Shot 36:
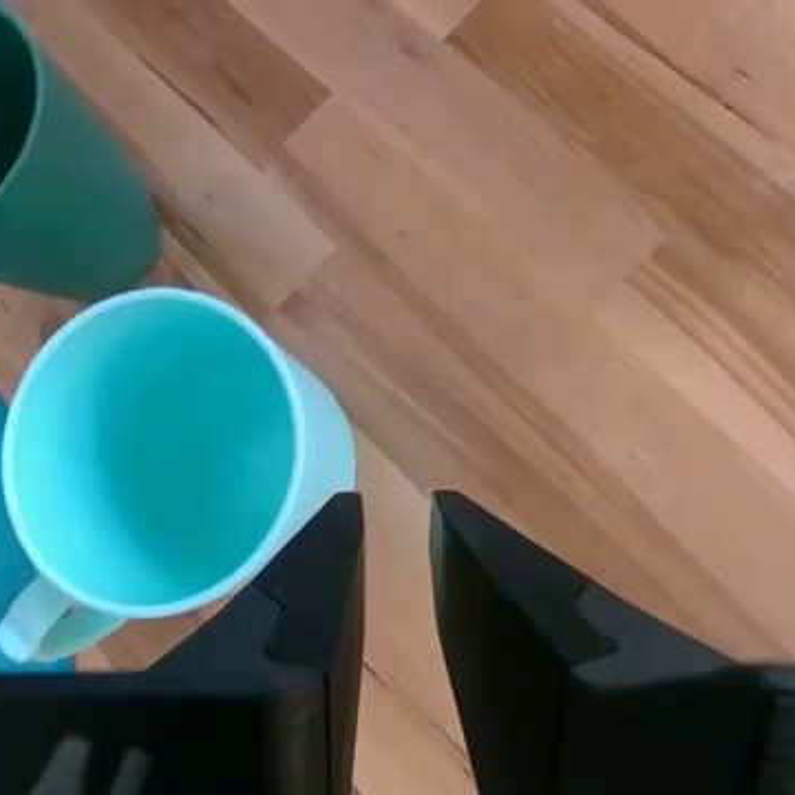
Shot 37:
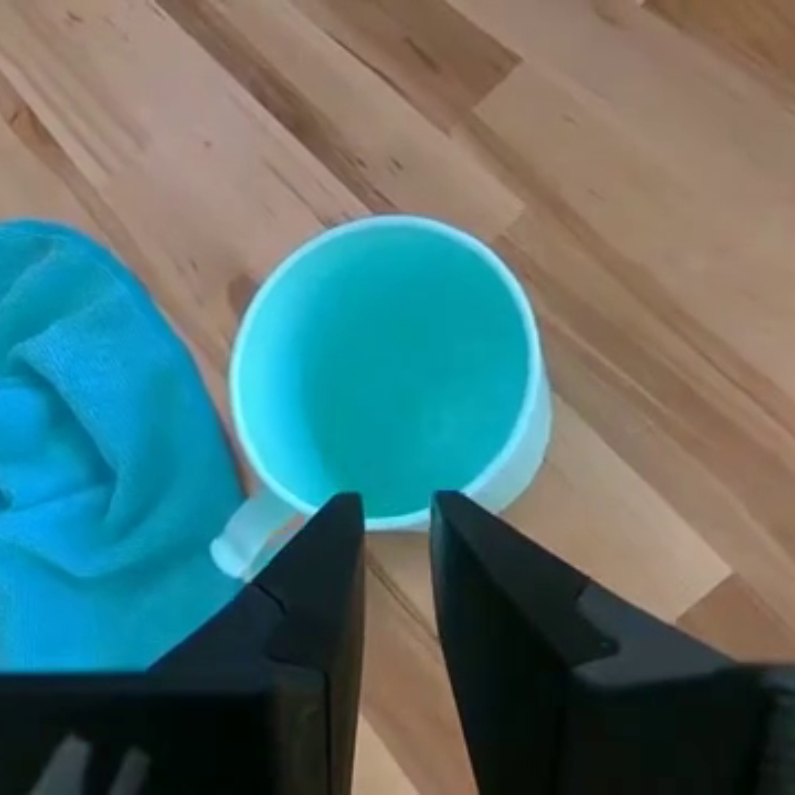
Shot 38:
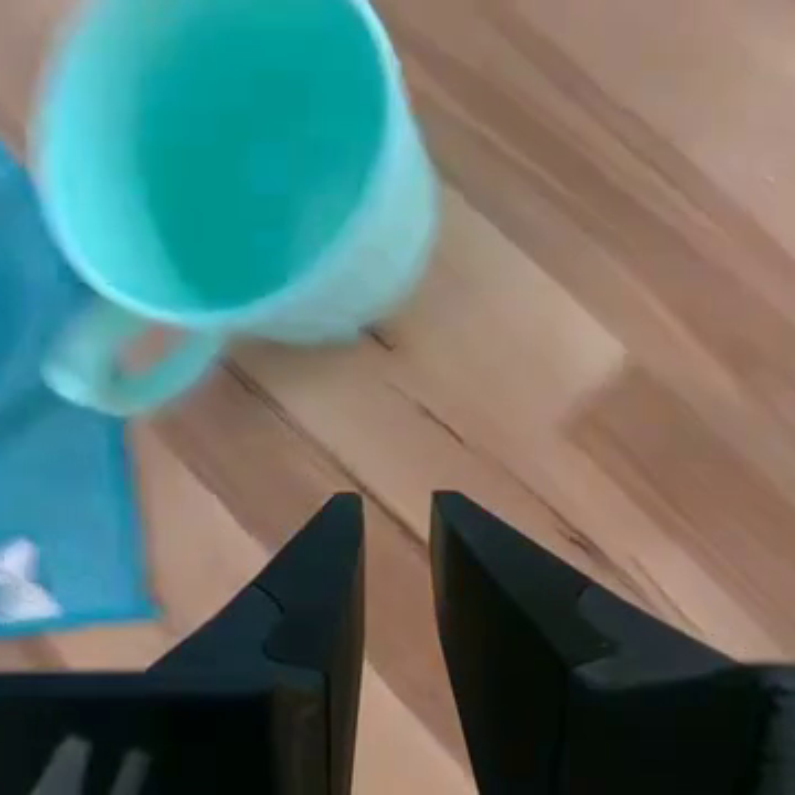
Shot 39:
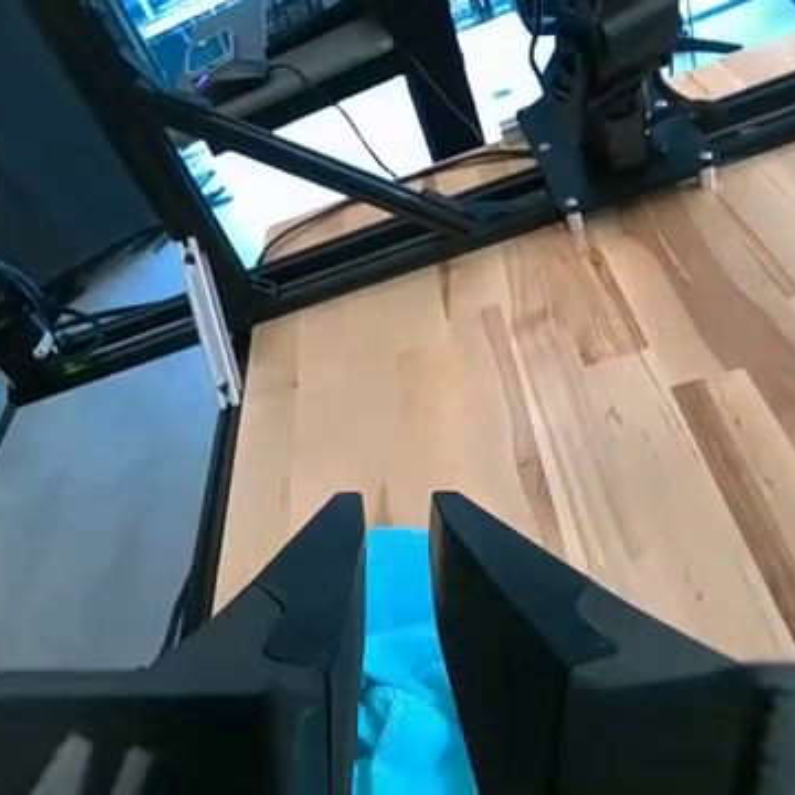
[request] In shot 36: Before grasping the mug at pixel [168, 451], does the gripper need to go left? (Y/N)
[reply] Y
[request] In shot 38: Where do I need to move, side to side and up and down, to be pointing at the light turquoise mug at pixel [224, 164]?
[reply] 4.6 centimetres left, 4.6 centimetres up
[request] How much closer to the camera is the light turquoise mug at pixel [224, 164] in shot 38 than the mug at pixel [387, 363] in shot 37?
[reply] 4.1 centimetres
